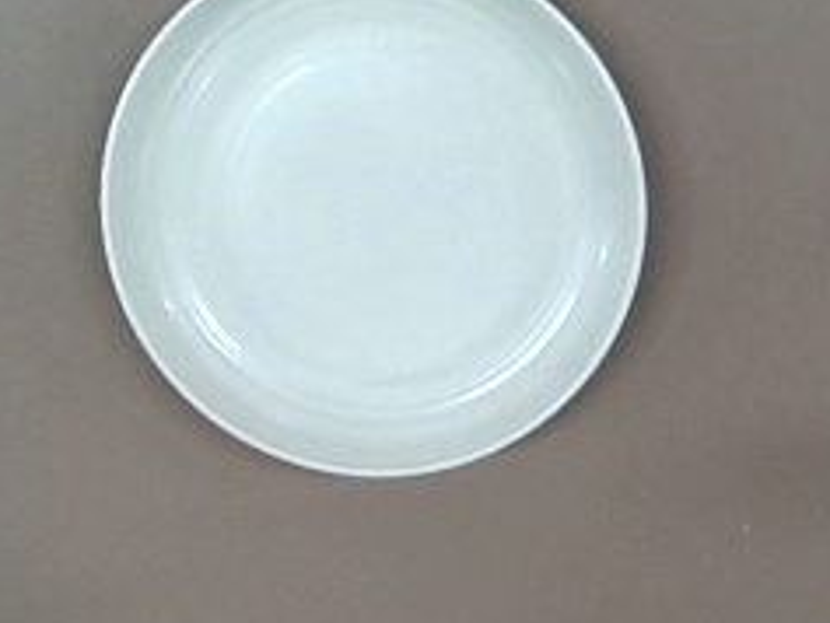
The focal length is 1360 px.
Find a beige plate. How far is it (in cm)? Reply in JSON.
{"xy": [372, 201], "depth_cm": 51.3}
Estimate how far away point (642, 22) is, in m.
0.496
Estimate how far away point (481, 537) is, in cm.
56.0
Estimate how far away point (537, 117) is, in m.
0.499
